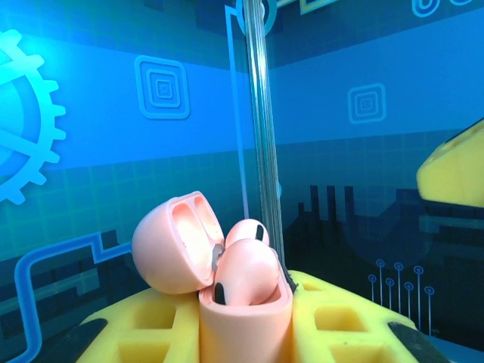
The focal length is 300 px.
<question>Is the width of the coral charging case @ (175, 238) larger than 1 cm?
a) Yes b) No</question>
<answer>a) Yes</answer>
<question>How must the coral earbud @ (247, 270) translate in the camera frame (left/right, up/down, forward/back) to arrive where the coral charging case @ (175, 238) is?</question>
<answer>1.6 cm left, 0.7 cm up, 0.1 cm back</answer>
